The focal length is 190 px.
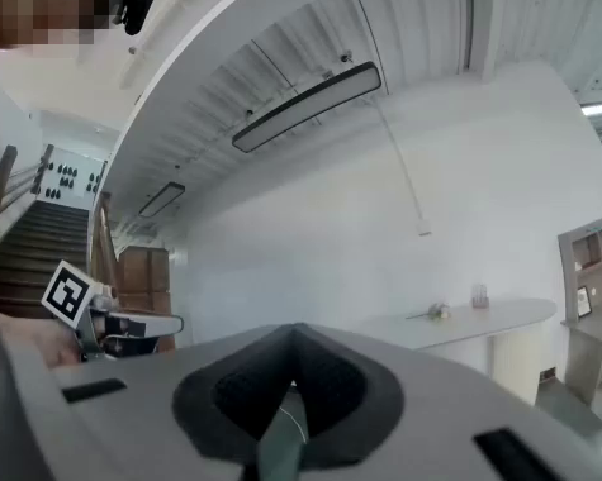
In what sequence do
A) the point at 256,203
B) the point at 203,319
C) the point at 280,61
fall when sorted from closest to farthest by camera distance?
1. the point at 280,61
2. the point at 256,203
3. the point at 203,319

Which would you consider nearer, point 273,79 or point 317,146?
point 273,79

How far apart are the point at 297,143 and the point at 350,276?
4.697 ft

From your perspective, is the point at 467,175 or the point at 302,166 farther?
the point at 302,166

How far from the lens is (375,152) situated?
147.1 centimetres

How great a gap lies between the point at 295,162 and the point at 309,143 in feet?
0.791

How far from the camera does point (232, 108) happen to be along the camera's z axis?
1.399m

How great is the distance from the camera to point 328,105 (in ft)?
3.761

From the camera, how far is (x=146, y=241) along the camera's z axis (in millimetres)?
3419

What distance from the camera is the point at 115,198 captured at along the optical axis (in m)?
2.162

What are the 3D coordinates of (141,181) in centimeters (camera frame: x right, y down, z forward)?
(-214.3, -77.4, 202.3)

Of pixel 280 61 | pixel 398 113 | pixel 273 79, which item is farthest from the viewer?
pixel 398 113

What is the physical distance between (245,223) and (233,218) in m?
0.220

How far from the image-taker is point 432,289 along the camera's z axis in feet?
3.906

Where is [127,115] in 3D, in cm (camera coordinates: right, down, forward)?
(-171.1, -122.1, 124.5)

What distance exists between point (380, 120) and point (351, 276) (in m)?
1.384

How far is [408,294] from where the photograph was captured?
1266 mm

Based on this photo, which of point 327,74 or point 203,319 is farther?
point 203,319

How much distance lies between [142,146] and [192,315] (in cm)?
230.5

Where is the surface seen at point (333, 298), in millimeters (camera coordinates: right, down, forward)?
(271, 474, 1533)

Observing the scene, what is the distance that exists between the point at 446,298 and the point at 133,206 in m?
4.181

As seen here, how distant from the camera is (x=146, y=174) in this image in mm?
1915

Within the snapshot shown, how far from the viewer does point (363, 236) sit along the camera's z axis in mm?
1472
